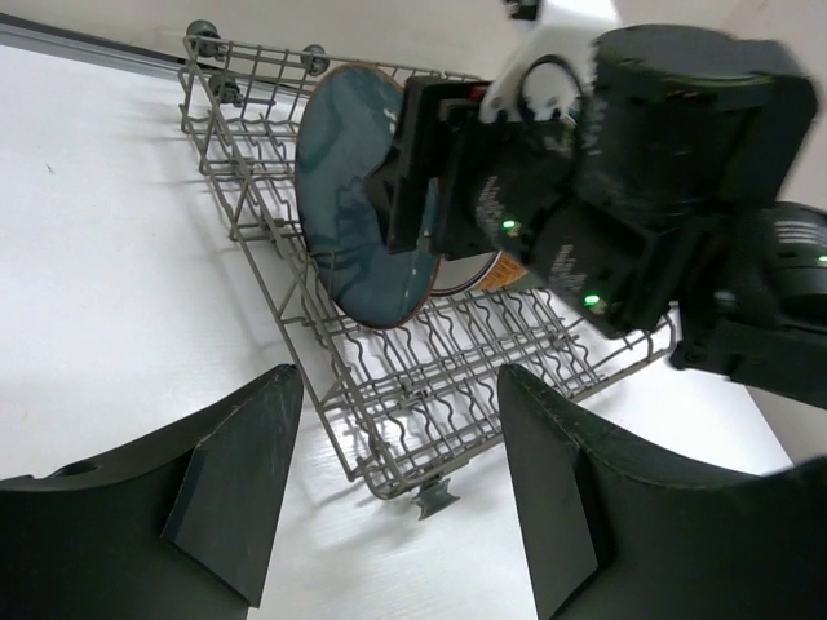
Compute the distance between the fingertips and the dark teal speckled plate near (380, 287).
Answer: Roughly 27.6 cm.
